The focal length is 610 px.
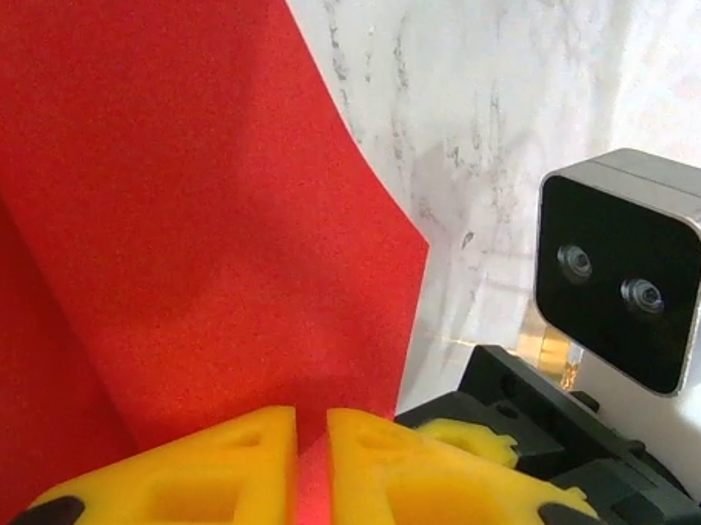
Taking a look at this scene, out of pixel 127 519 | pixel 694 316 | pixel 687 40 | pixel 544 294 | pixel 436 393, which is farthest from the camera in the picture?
pixel 687 40

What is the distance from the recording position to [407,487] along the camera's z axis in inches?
2.80

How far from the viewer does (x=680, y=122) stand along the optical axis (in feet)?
2.097

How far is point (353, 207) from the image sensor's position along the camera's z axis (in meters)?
0.096

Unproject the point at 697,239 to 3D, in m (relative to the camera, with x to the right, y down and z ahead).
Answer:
(0.062, -0.004, 0.112)

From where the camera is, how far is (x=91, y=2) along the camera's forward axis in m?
0.060

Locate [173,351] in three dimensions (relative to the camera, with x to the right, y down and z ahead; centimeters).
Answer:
(-2.4, 1.2, 8.0)

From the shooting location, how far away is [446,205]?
213 mm

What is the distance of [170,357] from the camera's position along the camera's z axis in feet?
0.261

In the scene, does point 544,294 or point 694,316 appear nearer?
point 694,316

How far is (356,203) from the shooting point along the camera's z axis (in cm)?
9.6

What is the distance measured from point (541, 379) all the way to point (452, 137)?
0.086 meters

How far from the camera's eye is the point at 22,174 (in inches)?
2.41

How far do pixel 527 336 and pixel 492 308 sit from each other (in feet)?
0.455

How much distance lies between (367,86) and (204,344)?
8.4 cm

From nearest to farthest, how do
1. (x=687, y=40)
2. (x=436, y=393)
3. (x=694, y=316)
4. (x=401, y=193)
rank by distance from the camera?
(x=694, y=316) → (x=401, y=193) → (x=436, y=393) → (x=687, y=40)

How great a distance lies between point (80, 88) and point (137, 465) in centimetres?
4.4

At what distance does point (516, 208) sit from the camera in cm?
32.8

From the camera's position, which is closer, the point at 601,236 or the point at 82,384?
the point at 82,384

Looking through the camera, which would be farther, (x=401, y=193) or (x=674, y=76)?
(x=674, y=76)

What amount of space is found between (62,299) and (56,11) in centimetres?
3.2

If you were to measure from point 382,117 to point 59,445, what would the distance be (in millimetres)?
110

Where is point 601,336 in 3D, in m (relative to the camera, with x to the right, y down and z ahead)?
(0.057, 0.017, 0.141)
